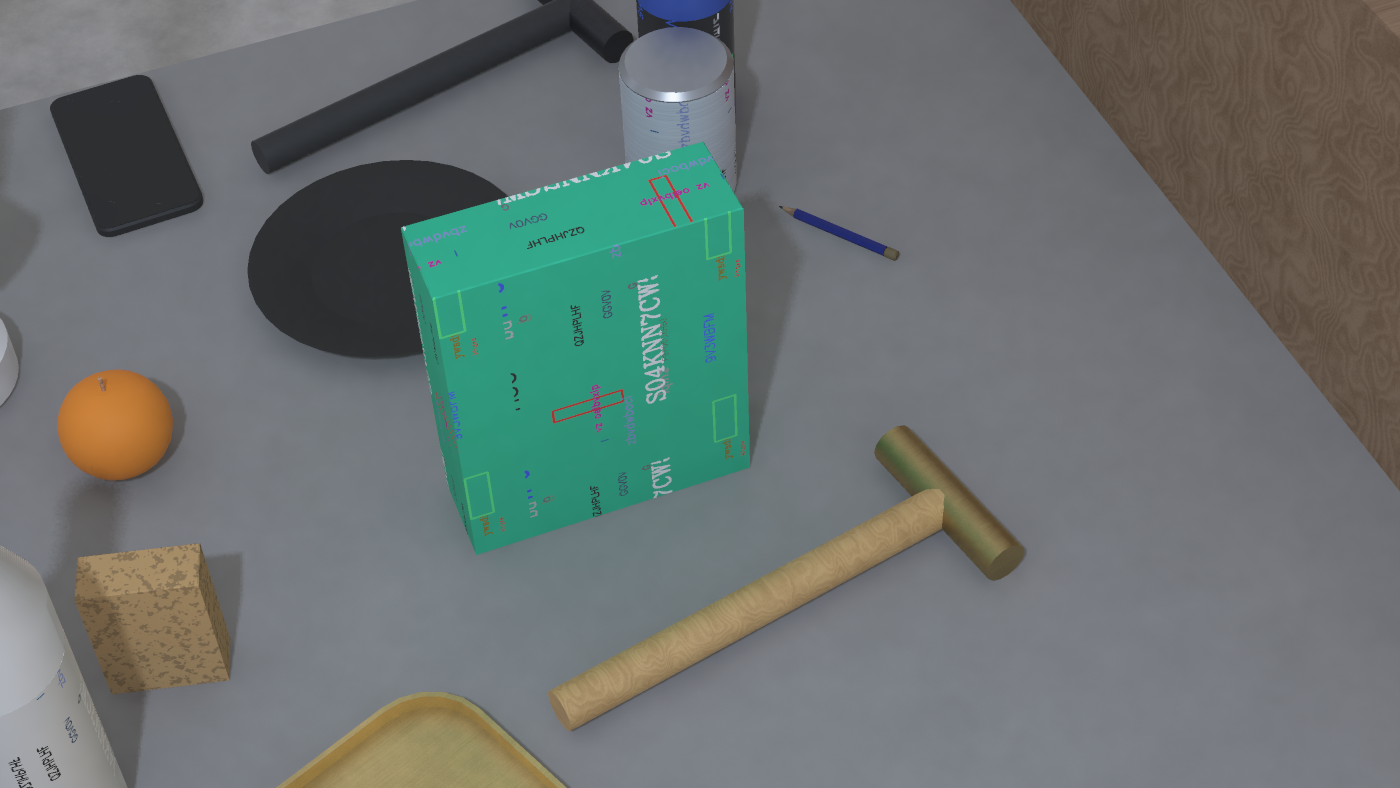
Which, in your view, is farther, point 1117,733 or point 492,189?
point 492,189

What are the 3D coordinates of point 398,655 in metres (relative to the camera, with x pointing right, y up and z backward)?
(-0.170, -0.148, -1.271)

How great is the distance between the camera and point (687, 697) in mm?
1246

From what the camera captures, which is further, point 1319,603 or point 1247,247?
point 1247,247

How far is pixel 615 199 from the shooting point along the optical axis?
1.205 meters

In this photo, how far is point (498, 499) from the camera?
1289 millimetres

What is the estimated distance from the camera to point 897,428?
1.338 m

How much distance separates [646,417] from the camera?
50.68 inches

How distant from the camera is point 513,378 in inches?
48.16

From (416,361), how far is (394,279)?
0.073m

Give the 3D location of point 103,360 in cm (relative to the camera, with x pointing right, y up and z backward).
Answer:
(-38.1, 2.1, -143.4)

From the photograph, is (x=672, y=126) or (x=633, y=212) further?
(x=672, y=126)

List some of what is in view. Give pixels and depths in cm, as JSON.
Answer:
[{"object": "pencil", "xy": [843, 233], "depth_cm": 148.2}, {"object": "hammer", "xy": [804, 579], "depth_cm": 126.9}]

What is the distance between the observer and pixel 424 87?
1.578 meters

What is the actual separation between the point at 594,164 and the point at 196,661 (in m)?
0.474

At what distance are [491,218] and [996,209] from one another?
0.434m

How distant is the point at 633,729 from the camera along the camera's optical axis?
4.044 feet

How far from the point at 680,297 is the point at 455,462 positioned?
0.165 meters
